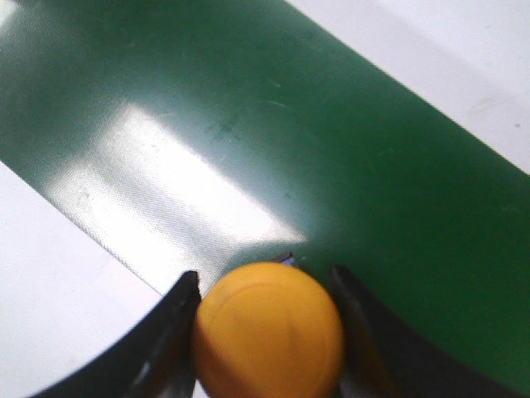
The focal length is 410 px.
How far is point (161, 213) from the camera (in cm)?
19.2
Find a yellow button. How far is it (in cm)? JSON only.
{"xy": [269, 339], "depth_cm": 9.3}
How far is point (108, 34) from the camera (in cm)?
20.6
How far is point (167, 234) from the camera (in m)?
0.19
